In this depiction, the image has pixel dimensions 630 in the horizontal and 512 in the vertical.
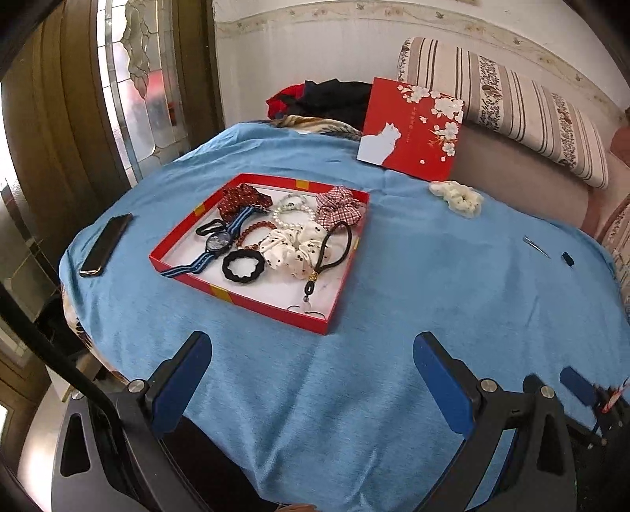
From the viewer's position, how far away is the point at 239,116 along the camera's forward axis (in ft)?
3.551

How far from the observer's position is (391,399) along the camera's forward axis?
7.81 inches

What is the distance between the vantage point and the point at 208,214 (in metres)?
0.388

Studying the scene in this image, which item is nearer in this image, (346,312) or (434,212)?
(346,312)

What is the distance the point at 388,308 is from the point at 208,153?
616 millimetres

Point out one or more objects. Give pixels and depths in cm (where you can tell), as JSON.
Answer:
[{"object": "black ring-shaped hair tie", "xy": [241, 266]}, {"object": "shallow red tray", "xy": [252, 301], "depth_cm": 24.9}, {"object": "spotted cream scrunchie", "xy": [291, 250], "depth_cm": 29.0}, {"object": "blue-strapped watch", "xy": [218, 242], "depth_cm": 32.3}, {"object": "checked red scrunchie", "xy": [338, 206], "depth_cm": 37.3}, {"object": "phone", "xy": [106, 245], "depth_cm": 33.5}]

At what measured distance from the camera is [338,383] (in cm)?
21.2

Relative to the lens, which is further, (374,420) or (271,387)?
(271,387)

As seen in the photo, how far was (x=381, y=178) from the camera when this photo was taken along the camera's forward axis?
507 mm

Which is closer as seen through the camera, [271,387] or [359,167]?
[271,387]

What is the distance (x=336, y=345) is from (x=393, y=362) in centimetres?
6.4

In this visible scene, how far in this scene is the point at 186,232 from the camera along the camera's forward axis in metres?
0.353

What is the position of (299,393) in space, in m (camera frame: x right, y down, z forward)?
(-0.013, 0.122, 0.206)

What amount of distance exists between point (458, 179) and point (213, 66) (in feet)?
3.792

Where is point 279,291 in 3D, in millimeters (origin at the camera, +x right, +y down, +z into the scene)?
(-40, 33, 287)

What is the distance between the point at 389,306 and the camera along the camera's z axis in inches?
11.03

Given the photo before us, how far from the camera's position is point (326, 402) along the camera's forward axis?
0.652 feet

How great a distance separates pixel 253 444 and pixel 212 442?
0.136 ft
